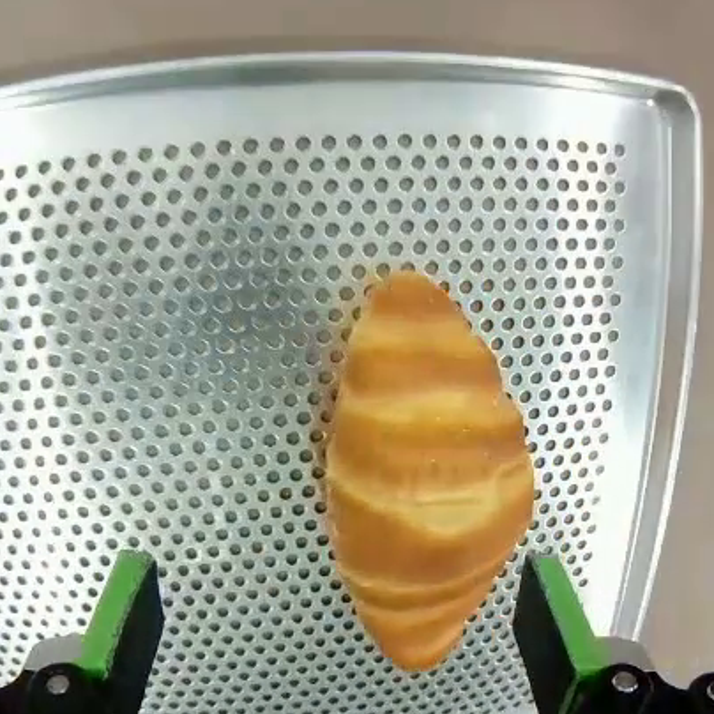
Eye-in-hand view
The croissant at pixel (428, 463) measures 6.4cm across.
